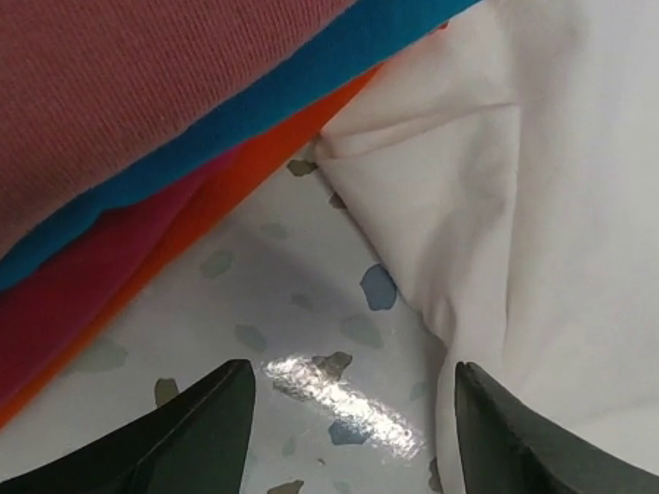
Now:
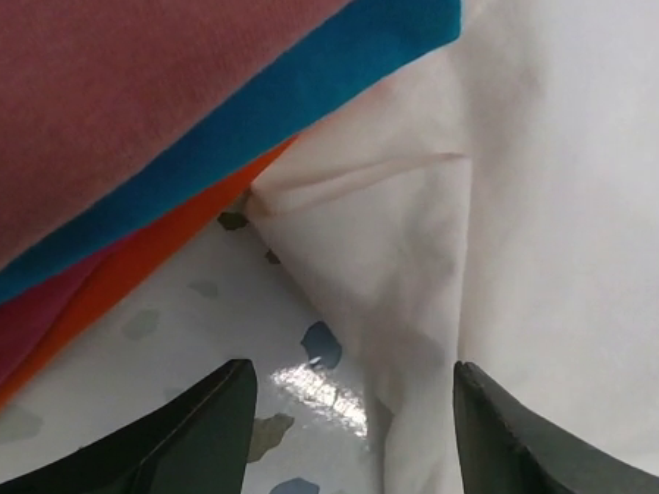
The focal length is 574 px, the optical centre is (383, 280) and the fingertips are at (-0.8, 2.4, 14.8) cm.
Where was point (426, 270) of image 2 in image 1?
[478, 209]
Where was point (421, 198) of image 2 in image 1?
[476, 141]
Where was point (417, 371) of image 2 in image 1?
[468, 306]
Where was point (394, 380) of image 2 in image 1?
[447, 314]
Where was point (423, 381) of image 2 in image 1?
[473, 317]
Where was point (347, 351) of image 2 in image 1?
[402, 290]
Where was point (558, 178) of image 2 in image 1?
[598, 128]
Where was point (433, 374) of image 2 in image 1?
[483, 310]
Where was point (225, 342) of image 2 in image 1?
[293, 281]
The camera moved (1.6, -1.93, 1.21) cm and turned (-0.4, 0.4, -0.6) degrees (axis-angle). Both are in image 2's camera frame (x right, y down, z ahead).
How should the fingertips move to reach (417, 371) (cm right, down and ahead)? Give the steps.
Same point in image 1: (468, 306)
Lens distortion: small
Corrected for the turn = (468, 306) rotated by (0.4, -0.4, 0.6) degrees = (464, 303)
Parallax in y = 303 - 371 = -68 px
Pixels from centre = 303 - 280 = 23 px
Depth = (focal length · move down - pixels from centre · move ahead) / parallax = (574 · (-1.93) - 23 · 1.21) / (-68) = (-1107.82 - 27.83) / (-68) = -1135.65 / (-68) = 16.7 cm
Right of the camera = (x - centre x) · depth / focal length = (417 - 383) · 16.7 / 574 = 1.0 cm
Down from the camera = (y - centre y) · depth / focal length = (371 - 280) · 16.7 / 574 = 2.6 cm
From the fingertips = (right, down, depth) - fingertips = (1.0, 2.6, 16.7) - (-0.8, 2.4, 14.8) = (1.8, 0.2, 1.9) cm
Is that point where the fingertips would close? maybe
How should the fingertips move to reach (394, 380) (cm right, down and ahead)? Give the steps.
Same point in image 1: (447, 314)
Lens distortion: small
Corrected for the turn = (447, 314) rotated by (0.4, -0.4, 0.6) degrees = (443, 311)
Parallax in y = 311 - 380 = -69 px
Pixels from centre = 311 - 280 = 31 px
Depth = (focal length · move down - pixels from centre · move ahead) / parallax = (574 · (-1.93) - 31 · 1.21) / (-69) = (-1107.82 - 37.51) / (-69) = -1145.33 / (-69) = 16.6 cm
Right of the camera = (x - centre x) · depth / focal length = (394 - 383) · 16.6 / 574 = 0.3 cm
Down from the camera = (y - centre y) · depth / focal length = (380 - 280) · 16.6 / 574 = 2.9 cm
From the fingertips = (right, down, depth) - fingertips = (0.3, 2.9, 16.6) - (-0.8, 2.4, 14.8) = (1.1, 0.5, 1.8) cm
Is that point where the fingertips would close? maybe
